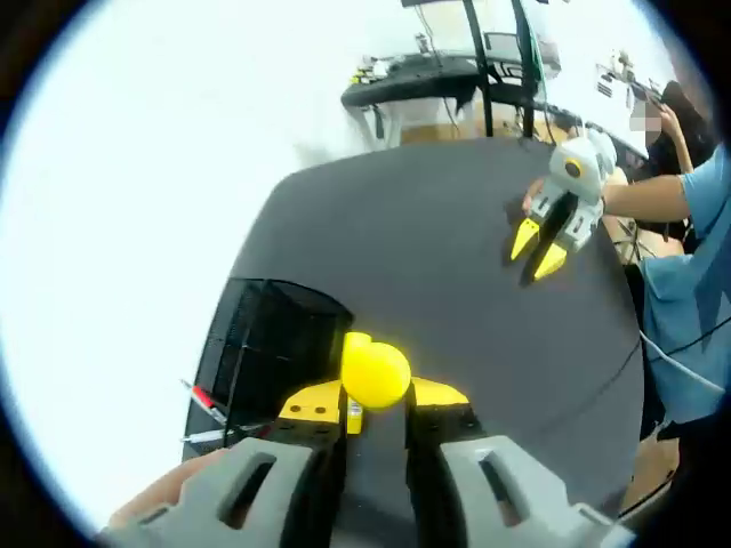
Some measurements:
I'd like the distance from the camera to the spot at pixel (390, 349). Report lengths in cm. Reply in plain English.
The spot at pixel (390, 349) lies at roughly 10.2 cm from the camera.
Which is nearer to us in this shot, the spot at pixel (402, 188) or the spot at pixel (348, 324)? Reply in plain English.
For the spot at pixel (402, 188) versus the spot at pixel (348, 324), closer to the camera is the spot at pixel (348, 324).
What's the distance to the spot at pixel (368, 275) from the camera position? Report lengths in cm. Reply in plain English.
From where the picture was taken, the spot at pixel (368, 275) is about 33.1 cm away.
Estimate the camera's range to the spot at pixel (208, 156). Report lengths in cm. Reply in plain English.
The distance between the lens and the spot at pixel (208, 156) is 36.3 cm.
